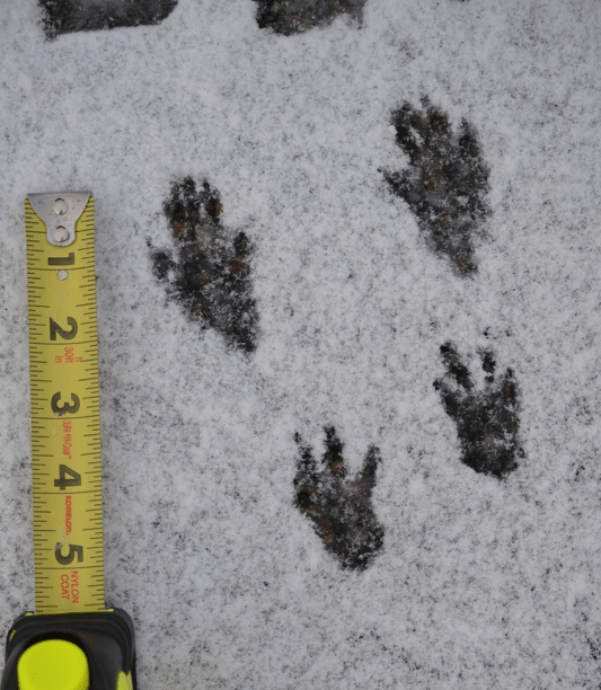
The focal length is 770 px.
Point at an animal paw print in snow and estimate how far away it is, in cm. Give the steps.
Location: (441, 180)
Edges: (423, 102), (468, 273)
Span in the image = sqrt((468 - 423)^2 + (273 - 102)^2) = 177 px
True span: about 6.4 cm
Distance = focal length * true span / span in the image = 770 * 6.4 / 177 = 27.8 cm
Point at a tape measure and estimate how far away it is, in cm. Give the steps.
Location: (65, 404)
Edges: (59, 197), (69, 610)
Span in the image = sqrt((69 - 59)^2 + (610 - 197)^2) = 413 px
True span: about 14.1 cm
Distance = focal length * true span / span in the image = 770 * 14.1 / 413 = 26.3 cm
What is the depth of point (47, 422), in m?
0.26
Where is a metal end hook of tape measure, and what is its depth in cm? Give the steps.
Location: (60, 214)
Edges: (56, 194), (64, 246)
Span in the image = sqrt((64 - 56)^2 + (246 - 194)^2) = 53 px
True span: about 1.8 cm
Distance = focal length * true span / span in the image = 770 * 1.8 / 53 = 26.2 cm
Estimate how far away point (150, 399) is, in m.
0.28
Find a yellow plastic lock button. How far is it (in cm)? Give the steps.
Location: (53, 666)
Edges: (17, 666), (88, 668)
Span in the image = sqrt((88 - 17)^2 + (668 - 666)^2) = 71 px
True span: about 2.2 cm
Distance = focal length * true span / span in the image = 770 * 2.2 / 71 = 23.9 cm
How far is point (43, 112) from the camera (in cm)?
27.6
